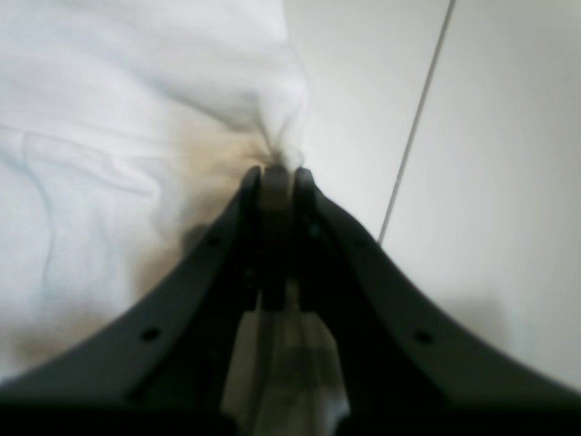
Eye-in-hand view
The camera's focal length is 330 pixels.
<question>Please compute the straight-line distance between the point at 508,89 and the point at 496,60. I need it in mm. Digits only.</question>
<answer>11</answer>
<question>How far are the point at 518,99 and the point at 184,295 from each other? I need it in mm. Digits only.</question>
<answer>129</answer>
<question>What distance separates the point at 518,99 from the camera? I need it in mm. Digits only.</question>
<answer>118</answer>
